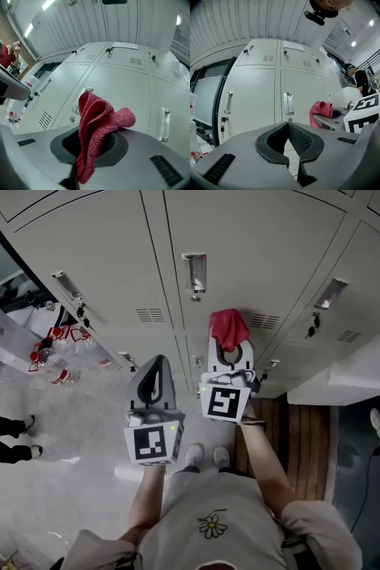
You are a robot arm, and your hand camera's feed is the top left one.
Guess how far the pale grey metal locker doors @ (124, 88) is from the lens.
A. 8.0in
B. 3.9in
A.
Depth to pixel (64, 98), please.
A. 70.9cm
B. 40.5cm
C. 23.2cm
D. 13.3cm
C.
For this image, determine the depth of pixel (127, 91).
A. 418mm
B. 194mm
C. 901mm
B.
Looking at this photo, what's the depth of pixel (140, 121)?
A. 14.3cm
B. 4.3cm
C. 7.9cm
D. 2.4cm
A.
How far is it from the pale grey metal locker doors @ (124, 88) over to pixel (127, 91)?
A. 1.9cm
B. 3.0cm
A.
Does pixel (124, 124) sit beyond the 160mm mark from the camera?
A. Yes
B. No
B.
